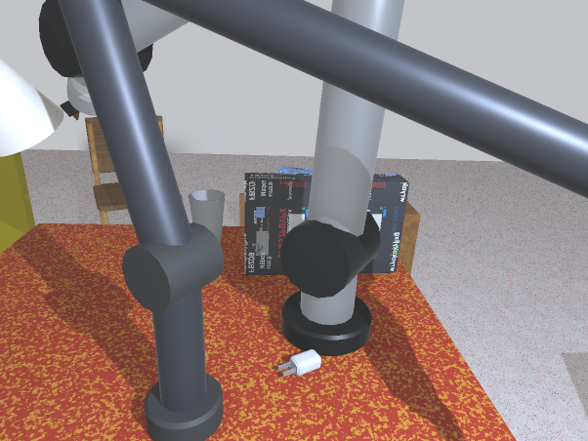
**Let me know whether the charger at (302,363) is farther from the camera than 97 cm.**
no

**Distance of the point at (131,388) from the lens? (Unit: centimetres) Just the number.**
51.8

**Could you work out the distance between the cup at (208,210) and the point at (271,206)? (Unit: centimetres) Just the number.**
16.8

**whats closer to the camera the point at (433,65) or the cup at (208,210)**
point at (433,65)

